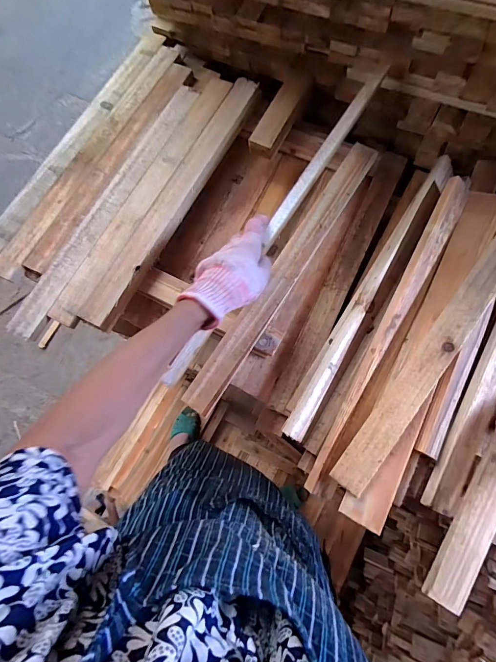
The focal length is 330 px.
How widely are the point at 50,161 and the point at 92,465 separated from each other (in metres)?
0.488

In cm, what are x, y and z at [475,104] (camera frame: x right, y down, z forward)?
(33.0, -32.8, 47.3)

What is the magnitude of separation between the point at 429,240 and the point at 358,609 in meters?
1.313

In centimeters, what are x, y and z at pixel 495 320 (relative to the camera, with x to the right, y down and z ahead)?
(34.9, -1.4, 45.9)

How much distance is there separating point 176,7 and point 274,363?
0.609m

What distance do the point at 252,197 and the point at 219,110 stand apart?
149 mm

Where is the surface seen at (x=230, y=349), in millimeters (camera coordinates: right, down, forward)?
(-24, 26, 465)

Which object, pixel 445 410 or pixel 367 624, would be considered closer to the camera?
pixel 445 410

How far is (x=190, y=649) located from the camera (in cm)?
20.6

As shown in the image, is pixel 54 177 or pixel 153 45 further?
pixel 153 45

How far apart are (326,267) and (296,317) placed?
0.098 metres

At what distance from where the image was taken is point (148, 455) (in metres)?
1.251

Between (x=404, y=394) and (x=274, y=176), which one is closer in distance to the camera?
(x=404, y=394)

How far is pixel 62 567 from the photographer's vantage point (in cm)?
23.0

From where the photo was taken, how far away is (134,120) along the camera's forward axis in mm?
563

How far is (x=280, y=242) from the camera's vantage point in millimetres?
556

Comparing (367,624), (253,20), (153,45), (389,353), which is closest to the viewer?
(389,353)

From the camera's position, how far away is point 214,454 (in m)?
0.776

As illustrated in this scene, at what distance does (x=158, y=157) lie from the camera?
541 mm

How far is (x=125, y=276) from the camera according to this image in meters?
0.489

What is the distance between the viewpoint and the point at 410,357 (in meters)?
0.439

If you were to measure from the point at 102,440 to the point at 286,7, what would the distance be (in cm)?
62.7

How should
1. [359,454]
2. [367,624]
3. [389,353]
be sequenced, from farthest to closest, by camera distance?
[367,624] → [389,353] → [359,454]
